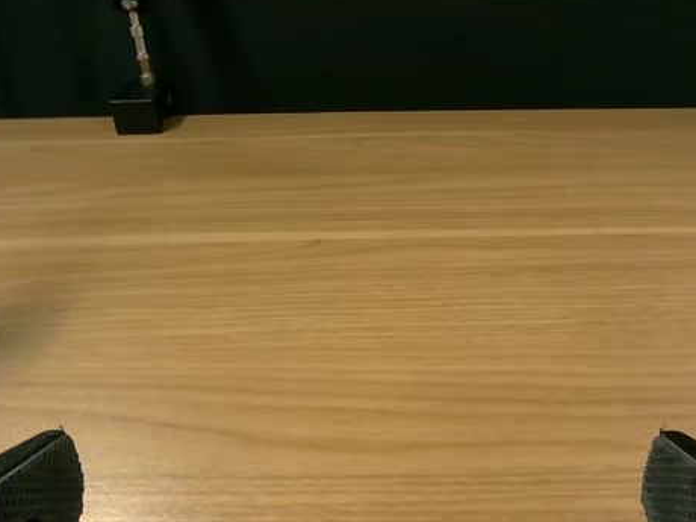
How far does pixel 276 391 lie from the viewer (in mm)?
304

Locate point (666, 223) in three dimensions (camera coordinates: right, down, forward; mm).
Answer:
(231, -28, 419)

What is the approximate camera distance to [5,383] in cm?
31.4

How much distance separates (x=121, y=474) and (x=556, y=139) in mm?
452

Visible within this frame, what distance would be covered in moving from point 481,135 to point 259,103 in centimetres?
28.8

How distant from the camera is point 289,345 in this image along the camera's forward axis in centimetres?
33.1

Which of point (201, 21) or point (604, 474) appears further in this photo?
point (201, 21)

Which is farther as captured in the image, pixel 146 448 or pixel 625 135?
pixel 625 135

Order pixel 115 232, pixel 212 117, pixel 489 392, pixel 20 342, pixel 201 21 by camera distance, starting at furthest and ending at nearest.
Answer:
pixel 201 21
pixel 212 117
pixel 115 232
pixel 20 342
pixel 489 392

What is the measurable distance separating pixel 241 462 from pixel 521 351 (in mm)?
158

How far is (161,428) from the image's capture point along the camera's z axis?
28.6cm

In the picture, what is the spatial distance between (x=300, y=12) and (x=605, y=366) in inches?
20.04

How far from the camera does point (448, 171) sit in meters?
0.494

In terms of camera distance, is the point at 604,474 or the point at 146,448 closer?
the point at 604,474

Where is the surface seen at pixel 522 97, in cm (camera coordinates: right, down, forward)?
(20.4, -19.2, 67.8)

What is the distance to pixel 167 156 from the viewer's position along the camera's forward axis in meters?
0.535

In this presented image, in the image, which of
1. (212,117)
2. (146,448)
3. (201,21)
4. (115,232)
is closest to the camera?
(146,448)

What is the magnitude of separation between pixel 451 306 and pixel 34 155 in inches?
16.63

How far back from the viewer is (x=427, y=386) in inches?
11.94

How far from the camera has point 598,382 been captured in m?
0.301

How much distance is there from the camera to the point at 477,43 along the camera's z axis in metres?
0.649

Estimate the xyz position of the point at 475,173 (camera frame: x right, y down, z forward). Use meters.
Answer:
(0.107, -0.074, 0.490)

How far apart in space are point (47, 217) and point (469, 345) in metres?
0.335
